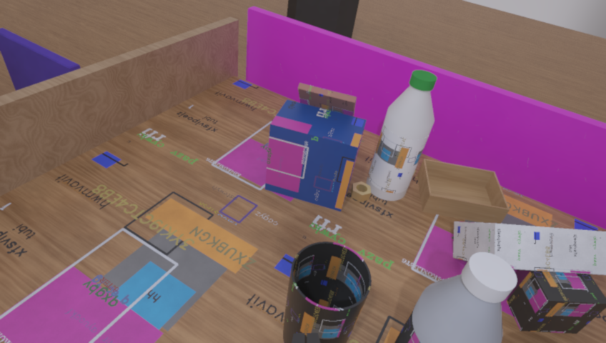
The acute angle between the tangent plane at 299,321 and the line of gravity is 1°.
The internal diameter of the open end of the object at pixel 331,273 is 0.064 metres.
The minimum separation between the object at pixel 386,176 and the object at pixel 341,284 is 0.202 metres.
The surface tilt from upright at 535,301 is 0°.
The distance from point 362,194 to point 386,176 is 0.042 metres.
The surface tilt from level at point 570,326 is 90°.
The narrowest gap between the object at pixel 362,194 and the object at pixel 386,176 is 0.004 metres.
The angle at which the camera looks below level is 39°.
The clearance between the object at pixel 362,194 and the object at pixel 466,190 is 0.077 metres.
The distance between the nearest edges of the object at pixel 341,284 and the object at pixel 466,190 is 0.217 metres.
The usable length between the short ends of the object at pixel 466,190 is 0.105 metres.
